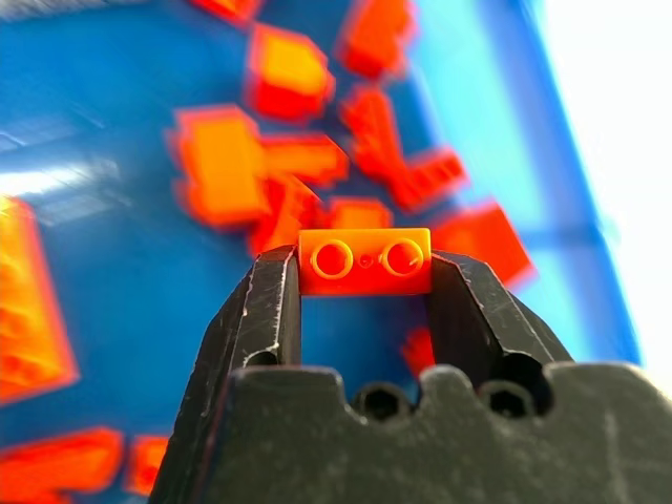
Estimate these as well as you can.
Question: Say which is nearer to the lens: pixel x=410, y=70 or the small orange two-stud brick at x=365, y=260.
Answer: The small orange two-stud brick at x=365, y=260, I think.

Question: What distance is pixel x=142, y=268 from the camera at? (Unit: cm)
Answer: Approximately 13.8 cm.

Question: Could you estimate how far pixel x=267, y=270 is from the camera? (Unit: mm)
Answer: It's roughly 87 mm from the lens.

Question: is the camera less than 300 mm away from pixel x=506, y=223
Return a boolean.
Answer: True

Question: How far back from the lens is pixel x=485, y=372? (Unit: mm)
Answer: 69 mm or so.

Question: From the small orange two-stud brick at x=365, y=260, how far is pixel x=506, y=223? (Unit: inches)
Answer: Estimated: 2.8 in.

